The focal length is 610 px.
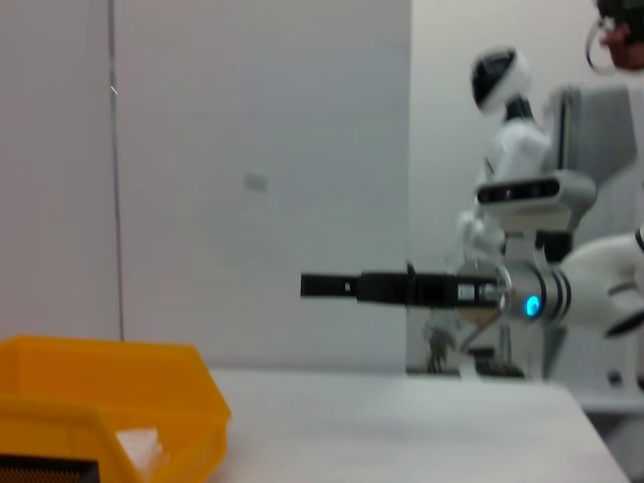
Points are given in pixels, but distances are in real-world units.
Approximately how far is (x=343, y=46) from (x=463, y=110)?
180.4 cm

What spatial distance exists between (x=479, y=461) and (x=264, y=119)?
0.50 metres

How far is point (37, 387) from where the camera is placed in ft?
1.90

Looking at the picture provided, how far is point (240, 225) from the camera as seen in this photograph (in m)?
0.84

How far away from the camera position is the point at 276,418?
67.9cm

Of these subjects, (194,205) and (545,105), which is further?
(545,105)

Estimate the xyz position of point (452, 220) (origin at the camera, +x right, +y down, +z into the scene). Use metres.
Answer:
(0.571, -0.097, 2.558)

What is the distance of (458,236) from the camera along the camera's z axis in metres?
2.10

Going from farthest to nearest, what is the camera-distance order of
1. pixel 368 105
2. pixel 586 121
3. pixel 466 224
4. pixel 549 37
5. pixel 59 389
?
pixel 549 37
pixel 466 224
pixel 586 121
pixel 368 105
pixel 59 389

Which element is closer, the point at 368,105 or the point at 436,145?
the point at 368,105

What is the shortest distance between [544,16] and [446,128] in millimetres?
554

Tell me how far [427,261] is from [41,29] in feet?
6.83

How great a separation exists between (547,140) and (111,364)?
1594 mm

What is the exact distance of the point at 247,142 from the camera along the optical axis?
2.710 feet

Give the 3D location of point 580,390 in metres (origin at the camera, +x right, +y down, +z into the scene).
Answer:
(0.846, 0.470, 1.977)

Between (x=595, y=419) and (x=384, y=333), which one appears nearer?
(x=384, y=333)

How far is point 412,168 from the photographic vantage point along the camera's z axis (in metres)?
2.56

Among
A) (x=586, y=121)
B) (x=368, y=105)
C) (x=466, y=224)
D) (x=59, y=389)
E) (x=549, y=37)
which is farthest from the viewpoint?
(x=549, y=37)

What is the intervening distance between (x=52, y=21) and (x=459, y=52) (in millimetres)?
2012

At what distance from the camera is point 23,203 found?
0.68m

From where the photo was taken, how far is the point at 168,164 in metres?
0.84

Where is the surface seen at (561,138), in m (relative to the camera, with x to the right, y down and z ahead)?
(0.775, -0.332, 1.942)

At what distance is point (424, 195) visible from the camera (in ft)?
8.42
